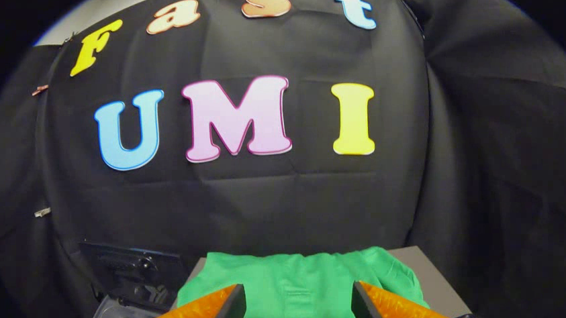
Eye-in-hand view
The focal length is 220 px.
camera-to-point at (308, 239) distance: 75.8 centimeters
d(the point at (433, 253), the point at (308, 239)): 52.2 centimeters
which nearer the point at (433, 253) or the point at (458, 84): The point at (458, 84)
distance camera to the point at (393, 190): 75.2 centimeters
camera-to-point at (150, 127) distance: 67.5 centimeters
